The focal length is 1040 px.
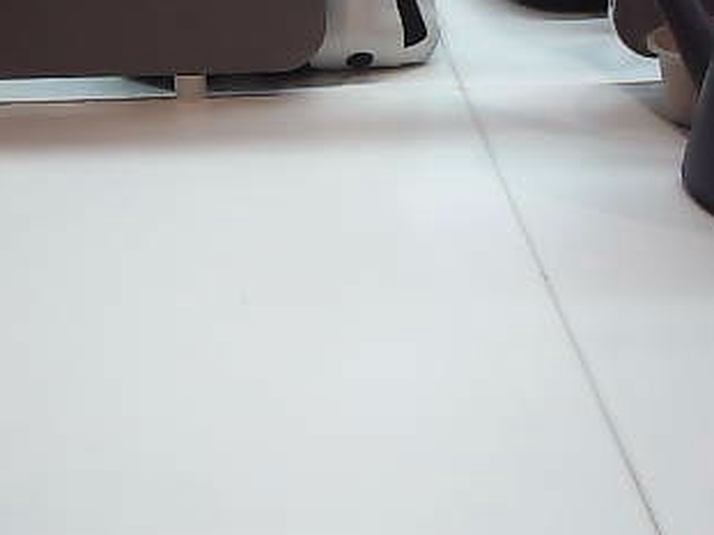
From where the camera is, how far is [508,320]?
0.475 metres

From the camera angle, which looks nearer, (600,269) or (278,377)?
(278,377)

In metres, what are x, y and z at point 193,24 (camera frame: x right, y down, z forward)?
(-0.115, -0.172, 0.730)

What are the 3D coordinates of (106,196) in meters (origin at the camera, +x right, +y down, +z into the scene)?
(-0.147, -0.042, 0.605)

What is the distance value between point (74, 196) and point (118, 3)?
185 mm

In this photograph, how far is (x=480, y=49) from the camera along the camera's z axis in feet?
2.865

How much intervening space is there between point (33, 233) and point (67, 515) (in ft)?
0.800

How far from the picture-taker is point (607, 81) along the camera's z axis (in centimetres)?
78.6

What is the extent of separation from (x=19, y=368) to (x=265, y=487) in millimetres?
136

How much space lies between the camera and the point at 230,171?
0.638 m

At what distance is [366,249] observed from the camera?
1.776 ft

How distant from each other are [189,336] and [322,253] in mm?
101

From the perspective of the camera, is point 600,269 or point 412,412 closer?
point 412,412

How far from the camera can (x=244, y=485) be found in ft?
1.212

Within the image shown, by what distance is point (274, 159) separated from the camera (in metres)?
0.653

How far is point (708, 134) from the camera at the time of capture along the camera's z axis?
58.4cm

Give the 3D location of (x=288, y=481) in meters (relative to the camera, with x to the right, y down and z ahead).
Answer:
(-0.025, 0.076, 0.371)

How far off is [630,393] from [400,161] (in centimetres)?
26.4

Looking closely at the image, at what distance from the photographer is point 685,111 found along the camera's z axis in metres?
0.697

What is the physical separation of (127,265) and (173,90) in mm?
287

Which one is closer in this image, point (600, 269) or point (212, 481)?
point (212, 481)

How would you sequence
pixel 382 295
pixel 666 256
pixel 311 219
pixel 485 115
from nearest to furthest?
1. pixel 382 295
2. pixel 666 256
3. pixel 311 219
4. pixel 485 115

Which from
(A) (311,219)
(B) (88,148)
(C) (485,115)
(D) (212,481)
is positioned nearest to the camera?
(D) (212,481)
